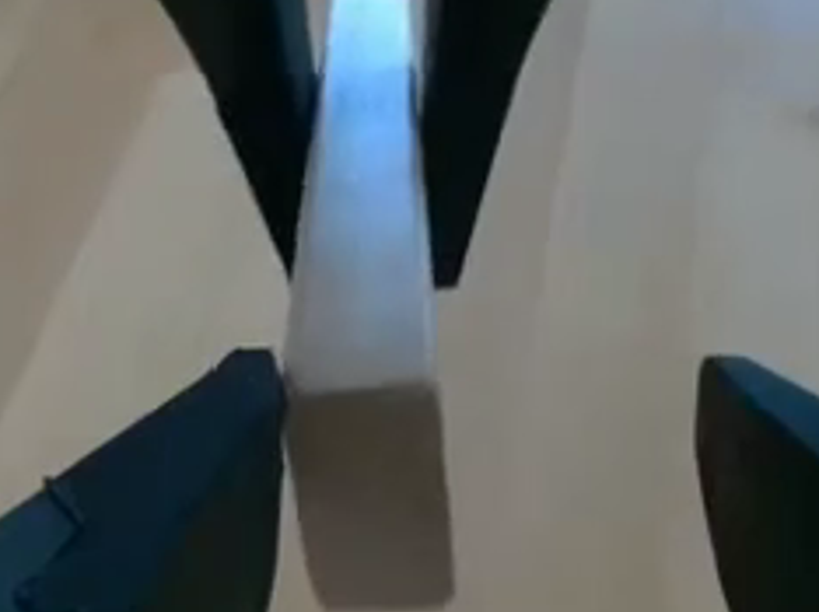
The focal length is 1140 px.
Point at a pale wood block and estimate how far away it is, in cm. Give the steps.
Pixel: (365, 285)
Edges: (292, 303), (436, 293)
Size in the image = √((436 − 292)² + (303 − 293)²) = 144 px
Real size ≈ 1.6 cm
Depth = focal length × real size ÷ size in the image = 1140 × 1.6 ÷ 144 = 12.7 cm
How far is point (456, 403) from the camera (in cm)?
33.7
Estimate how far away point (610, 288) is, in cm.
36.8
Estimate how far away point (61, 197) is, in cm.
36.3
